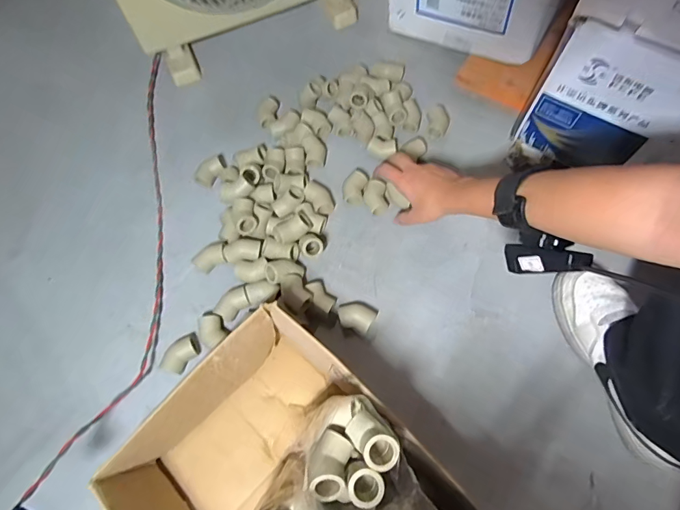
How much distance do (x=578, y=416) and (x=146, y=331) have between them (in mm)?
547

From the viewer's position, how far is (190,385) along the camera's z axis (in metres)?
0.408

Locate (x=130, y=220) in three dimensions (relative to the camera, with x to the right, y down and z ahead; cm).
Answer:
(-30.1, -5.0, 59.7)

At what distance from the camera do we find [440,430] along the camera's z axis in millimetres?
491

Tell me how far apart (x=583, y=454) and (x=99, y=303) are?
62.9cm

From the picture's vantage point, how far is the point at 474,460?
47.6 cm

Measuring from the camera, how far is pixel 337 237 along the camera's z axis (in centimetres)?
58.7

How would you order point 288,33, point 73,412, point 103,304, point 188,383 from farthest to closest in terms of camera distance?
point 288,33
point 103,304
point 73,412
point 188,383

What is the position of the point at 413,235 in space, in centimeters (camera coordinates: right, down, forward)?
(10.1, -2.7, 57.6)

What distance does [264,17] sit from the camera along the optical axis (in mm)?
682

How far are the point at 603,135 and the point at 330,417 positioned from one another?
1.489 feet

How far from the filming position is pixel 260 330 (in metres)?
0.445

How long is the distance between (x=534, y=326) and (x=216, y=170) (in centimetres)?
48.4

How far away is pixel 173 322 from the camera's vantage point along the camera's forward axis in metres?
0.544

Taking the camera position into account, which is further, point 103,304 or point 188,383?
point 103,304

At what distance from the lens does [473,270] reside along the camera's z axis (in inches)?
22.09

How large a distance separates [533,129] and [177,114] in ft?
1.740

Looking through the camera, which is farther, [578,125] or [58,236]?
[58,236]

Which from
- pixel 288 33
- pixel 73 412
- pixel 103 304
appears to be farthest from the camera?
pixel 288 33

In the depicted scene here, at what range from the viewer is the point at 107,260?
0.577 meters

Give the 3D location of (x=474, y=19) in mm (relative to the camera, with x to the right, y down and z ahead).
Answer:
(202, -354, 626)

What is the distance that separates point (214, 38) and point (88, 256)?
1.298 feet

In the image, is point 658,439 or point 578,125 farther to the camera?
point 578,125
